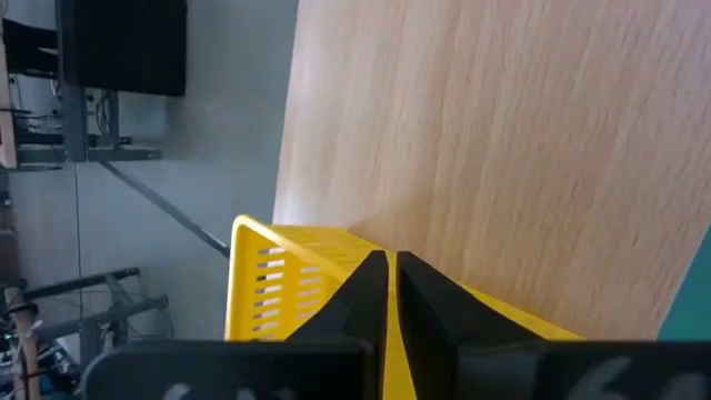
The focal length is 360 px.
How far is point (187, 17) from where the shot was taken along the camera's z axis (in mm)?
2145

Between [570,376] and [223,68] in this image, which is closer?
[570,376]

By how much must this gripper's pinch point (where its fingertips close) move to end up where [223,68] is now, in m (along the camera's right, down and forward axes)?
(-0.752, -0.762, 1.858)

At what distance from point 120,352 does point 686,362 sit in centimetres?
5.5

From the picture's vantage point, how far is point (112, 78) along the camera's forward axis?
199.0 cm

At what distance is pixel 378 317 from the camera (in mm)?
65

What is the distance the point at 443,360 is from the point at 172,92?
2.537 meters

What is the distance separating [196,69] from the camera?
213.8 cm

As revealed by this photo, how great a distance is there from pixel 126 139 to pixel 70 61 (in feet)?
3.539

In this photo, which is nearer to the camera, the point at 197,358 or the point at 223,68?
the point at 197,358

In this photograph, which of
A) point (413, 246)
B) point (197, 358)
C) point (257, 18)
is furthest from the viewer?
point (257, 18)

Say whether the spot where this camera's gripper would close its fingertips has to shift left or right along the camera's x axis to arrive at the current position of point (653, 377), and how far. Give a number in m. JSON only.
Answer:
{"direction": "right", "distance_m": 0.019}

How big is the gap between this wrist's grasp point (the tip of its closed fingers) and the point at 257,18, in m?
1.958

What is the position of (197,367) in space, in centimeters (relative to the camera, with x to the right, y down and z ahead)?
(-1.5, 1.6, 3.4)

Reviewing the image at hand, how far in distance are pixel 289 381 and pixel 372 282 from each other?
0.046m

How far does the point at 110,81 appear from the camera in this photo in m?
1.987

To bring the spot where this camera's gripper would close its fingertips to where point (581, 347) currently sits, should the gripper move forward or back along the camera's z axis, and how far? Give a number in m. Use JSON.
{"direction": "back", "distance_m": 0.075}

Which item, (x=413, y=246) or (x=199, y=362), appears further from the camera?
(x=413, y=246)

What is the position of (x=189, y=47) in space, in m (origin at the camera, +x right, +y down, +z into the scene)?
(-1.028, -0.949, 2.167)

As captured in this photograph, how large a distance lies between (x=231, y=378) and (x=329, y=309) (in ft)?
0.111

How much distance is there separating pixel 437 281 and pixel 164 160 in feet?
9.187

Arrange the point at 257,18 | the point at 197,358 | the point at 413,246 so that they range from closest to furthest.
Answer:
the point at 197,358 → the point at 413,246 → the point at 257,18

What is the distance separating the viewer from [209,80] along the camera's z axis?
6.777 ft

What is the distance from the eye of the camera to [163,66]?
6.999ft

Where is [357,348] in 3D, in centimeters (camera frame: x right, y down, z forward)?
(0.0, 1.4, 3.4)

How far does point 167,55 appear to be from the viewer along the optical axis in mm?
2130

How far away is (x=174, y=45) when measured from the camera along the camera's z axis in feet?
7.032
